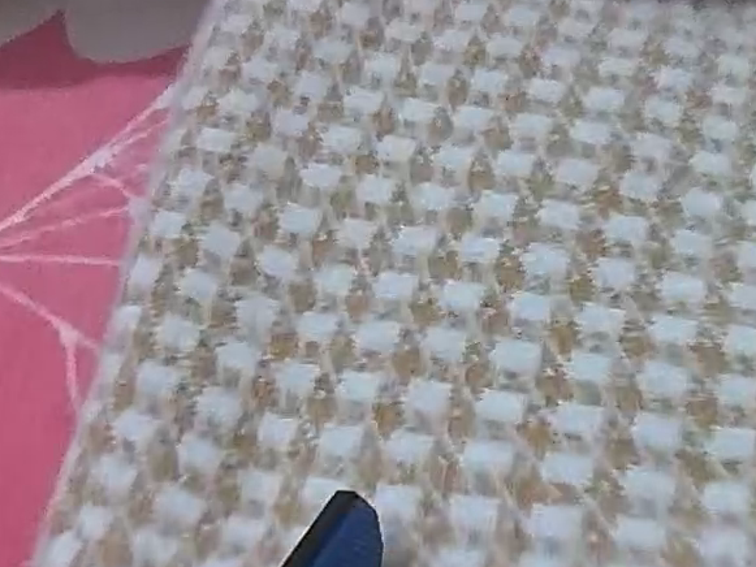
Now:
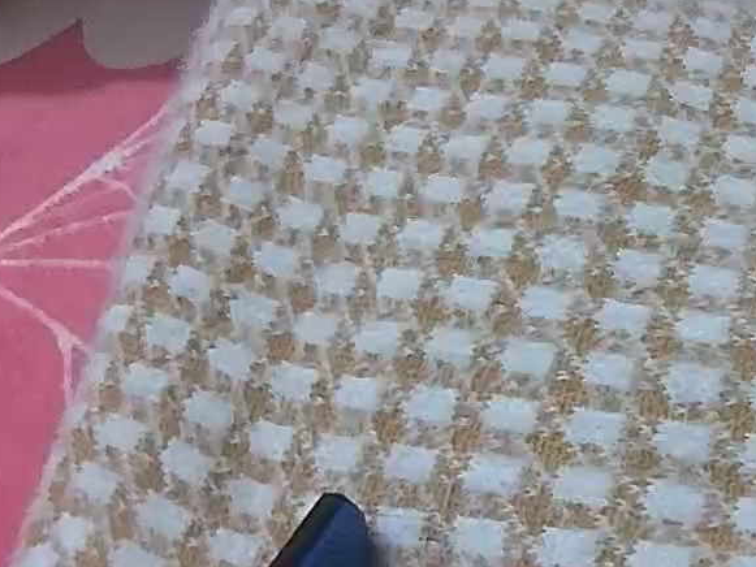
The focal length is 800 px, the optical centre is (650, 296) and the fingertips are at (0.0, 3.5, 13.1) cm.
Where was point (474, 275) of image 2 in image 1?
[464, 278]
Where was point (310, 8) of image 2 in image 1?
[303, 18]
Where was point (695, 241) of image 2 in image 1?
[666, 250]
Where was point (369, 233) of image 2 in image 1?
[365, 238]
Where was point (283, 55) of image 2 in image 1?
[278, 64]
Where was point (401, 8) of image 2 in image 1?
[390, 19]
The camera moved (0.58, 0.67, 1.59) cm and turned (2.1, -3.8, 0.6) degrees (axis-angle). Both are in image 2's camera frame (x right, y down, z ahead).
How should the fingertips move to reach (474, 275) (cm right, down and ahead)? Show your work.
Same point in image 1: (464, 278)
Lens distortion: small
Without the rotation = (464, 278) rotated by (-2.1, 3.8, -0.6) degrees = (519, 309)
Disparity in x = 519 - 474 = 45 px
Pixels from centre = 519 - 650 = -131 px
Depth = (focal length * move right - pixels from centre * move ahead) / disparity = (800 * 0.58 - (-131) * 1.59) / 45 = (464 - (-208.29)) / 45 = 672.29 / 45 = 14.9 cm
Right of the camera = (x - centre x) * depth / focal length = (474 - 650) * 14.9 / 800 = -3.3 cm
Down from the camera = (y - centre y) * depth / focal length = (275 - 296) * 14.9 / 800 = -0.4 cm
From the fingertips = (right, down, depth) - fingertips = (-3.3, -0.4, 14.9) - (0.0, 3.5, 13.1) = (-3.3, -3.9, 1.8) cm
Between the fingers? no
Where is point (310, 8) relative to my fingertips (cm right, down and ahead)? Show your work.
Same point in image 1: (303, 18)
Lens distortion: large, but it mostly cancels out here
Without the rotation = (303, 18) rotated by (-2.1, 3.8, -0.6) degrees = (365, 60)
Disparity in x = 365 - 310 = 55 px
Pixels from centre = 365 - 650 = -285 px
Depth = (focal length * move right - pixels from centre * move ahead) / disparity = (800 * 0.58 - (-285) * 1.59) / 55 = (464 - (-453.15)) / 55 = 917.15 / 55 = 16.7 cm
Right of the camera: about -8.0 cm
Down from the camera: about -6.7 cm
From the fingertips = (right, down, depth) - fingertips = (-8.0, -6.7, 16.7) - (0.0, 3.5, 13.1) = (-8.0, -10.2, 3.6) cm
Between the fingers? no
